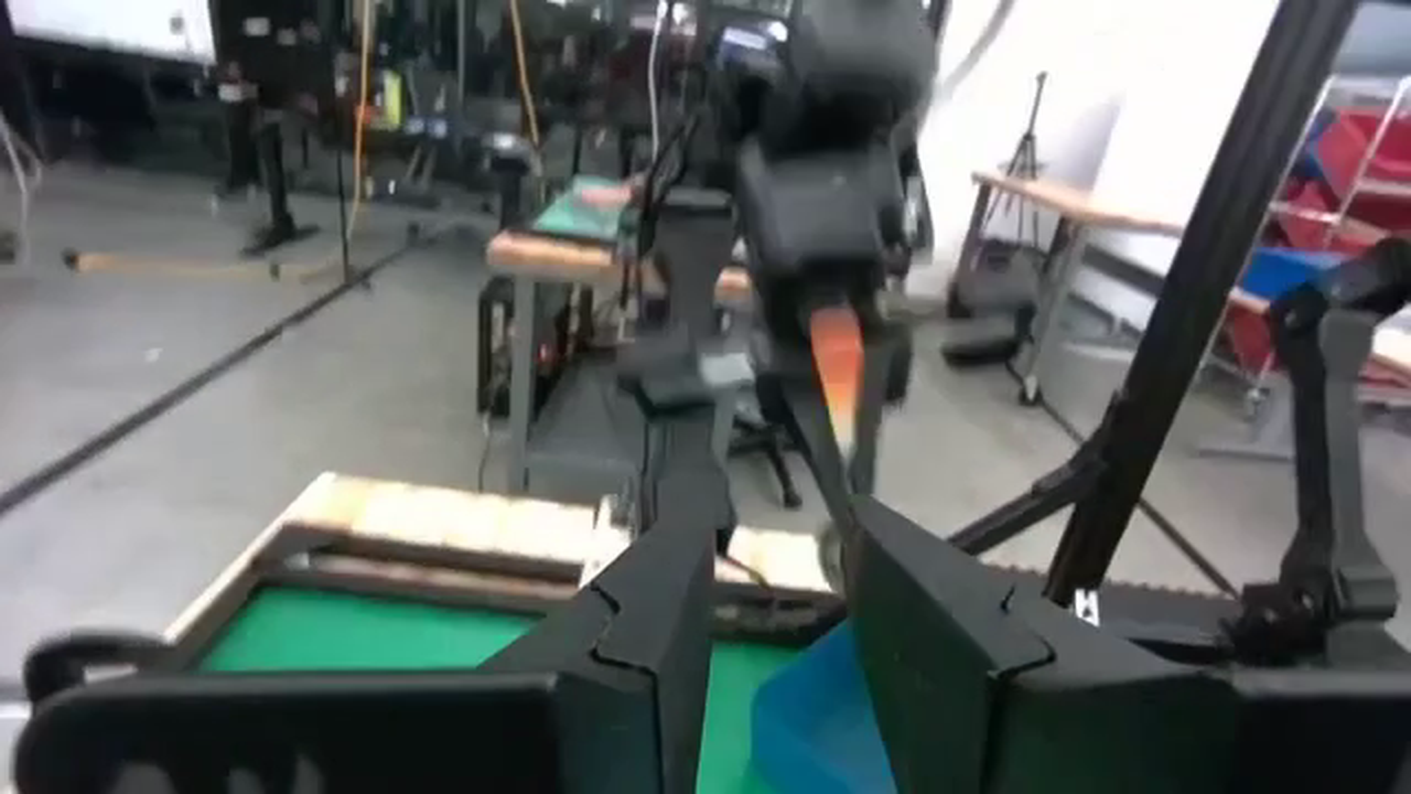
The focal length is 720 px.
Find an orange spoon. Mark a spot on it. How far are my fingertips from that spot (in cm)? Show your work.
Where the fingertips would meet: pixel (779, 528), depth ≈ 11.0 cm
Orange spoon: pixel (838, 378), depth ≈ 31.0 cm
Ahead = object depth − fingertip depth = 31.0 − 11.0 = 20.0 cm
Right of the fingertips ≈ 4.4 cm
Down from the fingertips ≈ -3.0 cm
Total distance = √(ahead² + right² + down²) = √(20.0² + 4.4² + (-3.0)²) = 20.7 cm
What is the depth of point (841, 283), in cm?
31.3
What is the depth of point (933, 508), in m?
2.57
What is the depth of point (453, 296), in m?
3.64
